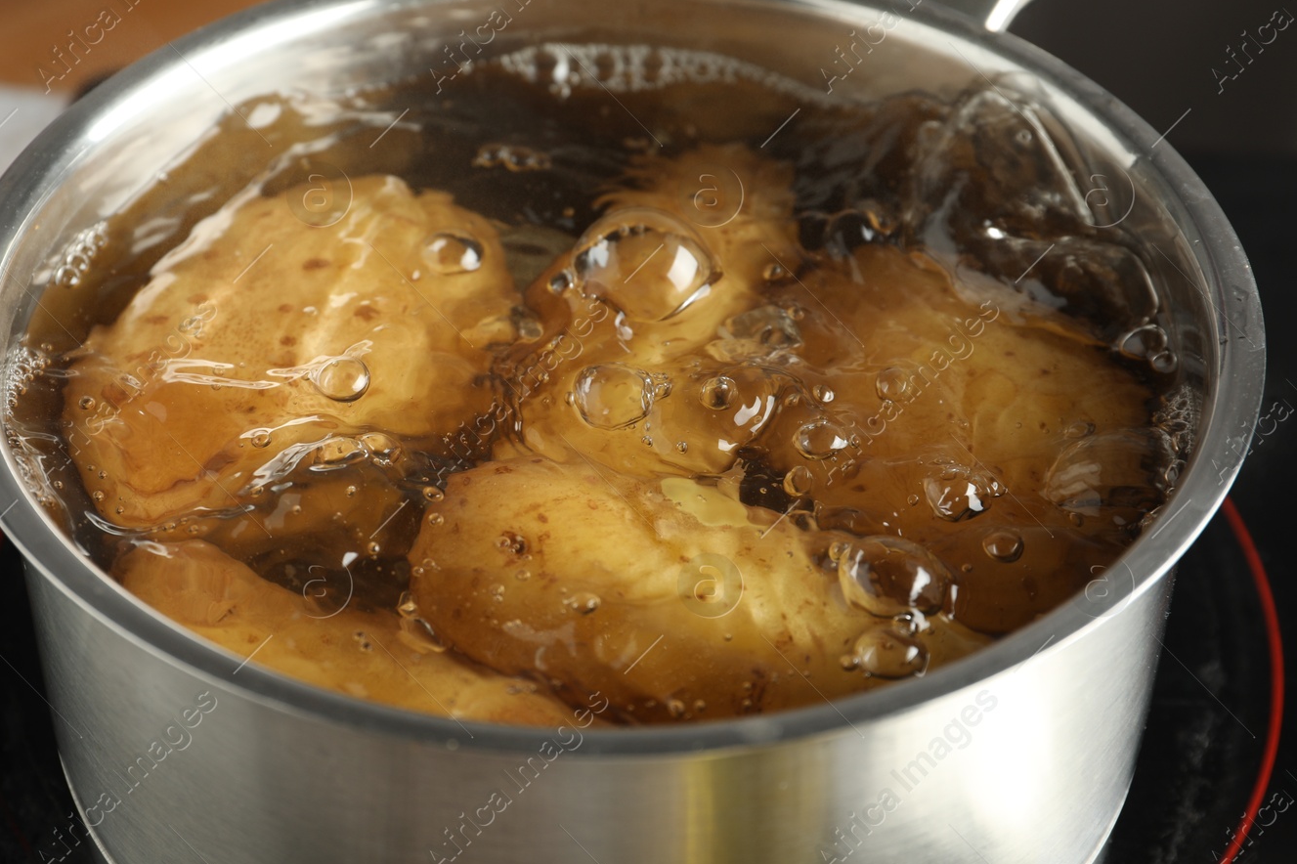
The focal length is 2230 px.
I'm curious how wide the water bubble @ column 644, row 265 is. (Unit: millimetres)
22 millimetres
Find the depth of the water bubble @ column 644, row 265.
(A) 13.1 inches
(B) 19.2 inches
A
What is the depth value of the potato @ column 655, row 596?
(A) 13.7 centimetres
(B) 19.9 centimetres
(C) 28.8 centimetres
C
